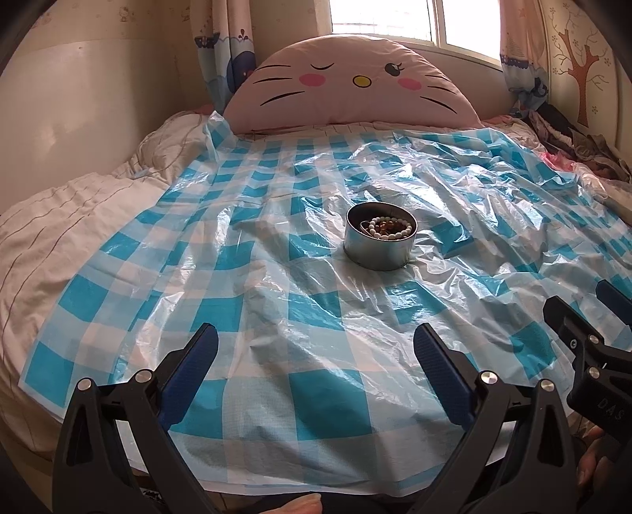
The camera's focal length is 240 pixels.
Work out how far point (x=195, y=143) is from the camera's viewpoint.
Point (x=195, y=143) is at a depth of 64.4 centimeters.
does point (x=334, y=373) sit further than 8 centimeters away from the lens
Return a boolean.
true
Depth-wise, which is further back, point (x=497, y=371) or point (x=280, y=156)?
Of point (x=497, y=371) and point (x=280, y=156), the one sitting further away is point (x=280, y=156).
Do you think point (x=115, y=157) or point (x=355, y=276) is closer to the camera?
Comparing point (x=115, y=157) with point (x=355, y=276), the nearer to the camera is point (x=355, y=276).
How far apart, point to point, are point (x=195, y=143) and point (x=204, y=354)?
Point (x=195, y=143) and point (x=204, y=354) are 75.4 centimeters apart.
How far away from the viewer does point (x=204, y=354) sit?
Seen from the camera, point (x=204, y=354) lies at a depth of 9.5 centimeters.
